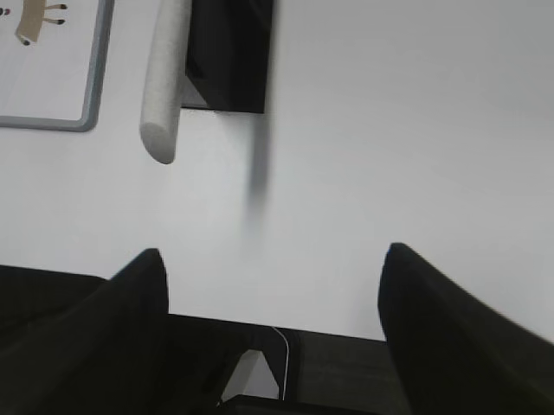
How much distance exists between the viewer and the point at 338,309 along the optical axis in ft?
1.179

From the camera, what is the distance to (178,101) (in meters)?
0.251

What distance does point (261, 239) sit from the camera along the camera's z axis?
0.372 meters

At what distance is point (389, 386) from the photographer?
100.3 centimetres

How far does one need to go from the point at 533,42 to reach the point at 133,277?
409mm

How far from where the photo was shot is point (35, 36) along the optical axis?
40.9 centimetres

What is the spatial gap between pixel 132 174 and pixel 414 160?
25.3cm

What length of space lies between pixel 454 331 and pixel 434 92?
337 millimetres

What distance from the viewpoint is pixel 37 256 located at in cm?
38.6

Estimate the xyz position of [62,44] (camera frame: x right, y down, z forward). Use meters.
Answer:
(-0.204, -0.139, 0.406)

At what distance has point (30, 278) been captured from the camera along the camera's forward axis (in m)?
1.014

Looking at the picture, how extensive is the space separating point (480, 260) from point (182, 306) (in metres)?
0.256

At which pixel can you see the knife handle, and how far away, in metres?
(163,96), 0.239 metres

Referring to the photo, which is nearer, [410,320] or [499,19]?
[410,320]

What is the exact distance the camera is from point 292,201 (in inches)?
14.74

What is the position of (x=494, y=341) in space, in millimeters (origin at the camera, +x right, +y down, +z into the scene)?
(37, 25, 73)

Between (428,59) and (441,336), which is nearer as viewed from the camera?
(441,336)

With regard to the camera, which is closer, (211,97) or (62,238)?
(211,97)
